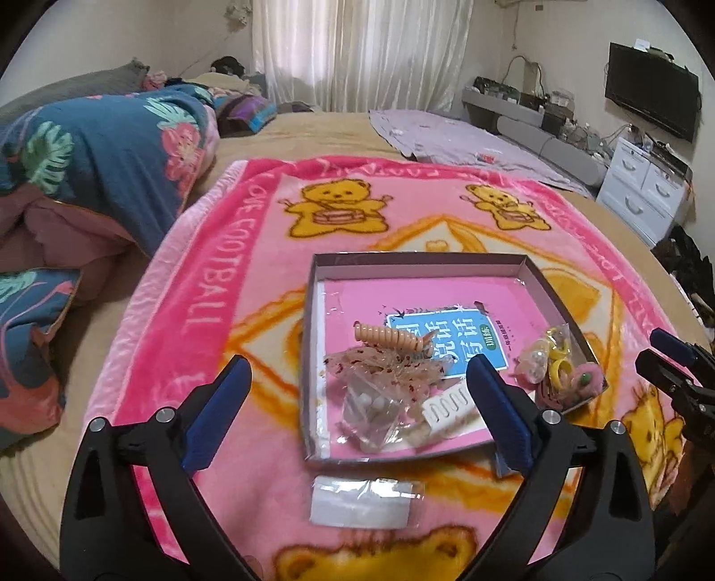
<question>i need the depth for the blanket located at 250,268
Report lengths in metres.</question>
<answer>Approximately 0.353 meters.</answer>
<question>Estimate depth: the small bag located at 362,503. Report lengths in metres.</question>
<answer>Approximately 0.149 meters.</answer>
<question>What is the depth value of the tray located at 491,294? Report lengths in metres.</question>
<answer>Approximately 0.332 meters.</answer>
